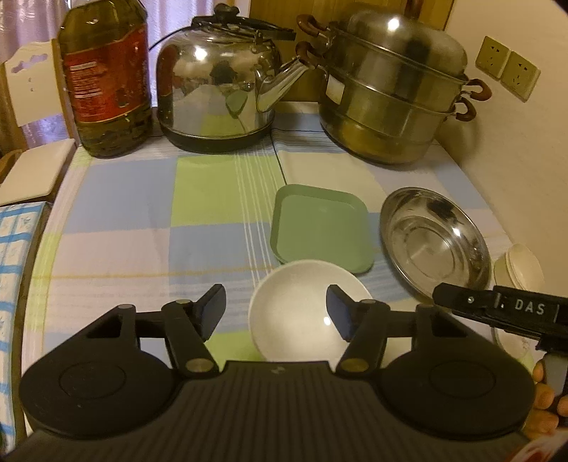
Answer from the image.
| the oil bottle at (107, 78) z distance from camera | 29.0 cm. |
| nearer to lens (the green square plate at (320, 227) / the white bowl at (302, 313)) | The white bowl. |
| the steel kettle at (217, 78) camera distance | 35.2 cm. |
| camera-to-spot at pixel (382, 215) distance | 35.2 cm. |
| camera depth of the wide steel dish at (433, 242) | 37.2 cm. |
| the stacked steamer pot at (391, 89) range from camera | 35.6 cm. |
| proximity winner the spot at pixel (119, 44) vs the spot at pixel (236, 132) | The spot at pixel (119, 44). |
